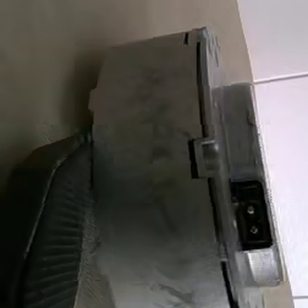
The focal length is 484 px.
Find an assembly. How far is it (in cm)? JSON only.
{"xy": [173, 227], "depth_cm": 10.0}
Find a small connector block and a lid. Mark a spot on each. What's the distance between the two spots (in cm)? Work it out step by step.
Small connector block: pixel (249, 221), depth ≈ 10.6 cm
Lid: pixel (139, 214), depth ≈ 10.2 cm
Offset in the image plane ≈ 2.4 cm
Depth offset = 10.6 − 10.2 = 0.4 cm
Straight-line distance = √(offset in the image plane² + depth offset²) = √(2.4² + 0.4²) = 2.4 cm
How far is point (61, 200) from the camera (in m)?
0.07
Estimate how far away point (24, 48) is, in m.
0.10
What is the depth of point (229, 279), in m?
0.10
